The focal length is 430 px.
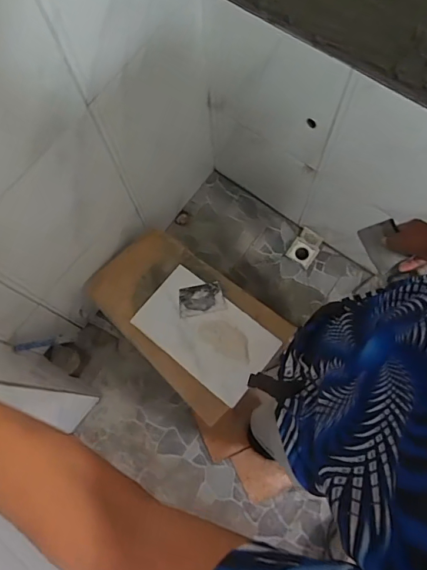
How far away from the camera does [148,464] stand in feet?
4.353

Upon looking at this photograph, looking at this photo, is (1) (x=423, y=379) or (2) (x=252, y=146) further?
(2) (x=252, y=146)

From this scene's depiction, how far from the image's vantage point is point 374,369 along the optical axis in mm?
429

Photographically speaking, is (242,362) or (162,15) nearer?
(162,15)

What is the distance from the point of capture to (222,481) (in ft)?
4.331

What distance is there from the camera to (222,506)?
1.290 metres

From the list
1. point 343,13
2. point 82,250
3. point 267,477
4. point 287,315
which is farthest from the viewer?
point 287,315

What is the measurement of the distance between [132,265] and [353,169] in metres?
0.680

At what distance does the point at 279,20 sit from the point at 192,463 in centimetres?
120.3

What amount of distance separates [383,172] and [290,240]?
51.4 cm

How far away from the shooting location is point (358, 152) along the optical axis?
1101mm

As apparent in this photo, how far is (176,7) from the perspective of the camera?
986 mm

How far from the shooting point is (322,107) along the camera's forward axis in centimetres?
104.1

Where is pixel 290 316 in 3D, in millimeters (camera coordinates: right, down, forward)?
(262, 108, 1486)

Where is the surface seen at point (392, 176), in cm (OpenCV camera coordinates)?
(45.1, -27.2, 109.4)

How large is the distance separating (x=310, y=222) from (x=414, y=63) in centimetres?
71.0

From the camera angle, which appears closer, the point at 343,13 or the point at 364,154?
the point at 343,13

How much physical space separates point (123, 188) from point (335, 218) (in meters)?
0.679

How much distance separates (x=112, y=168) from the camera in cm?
108.4

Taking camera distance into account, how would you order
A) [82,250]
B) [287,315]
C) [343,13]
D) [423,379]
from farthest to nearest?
[287,315] → [82,250] → [343,13] → [423,379]

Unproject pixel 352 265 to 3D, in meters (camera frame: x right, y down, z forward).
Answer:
(0.490, -0.067, 1.533)

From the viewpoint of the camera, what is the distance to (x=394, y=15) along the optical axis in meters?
0.772

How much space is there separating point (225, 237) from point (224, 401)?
65.1cm
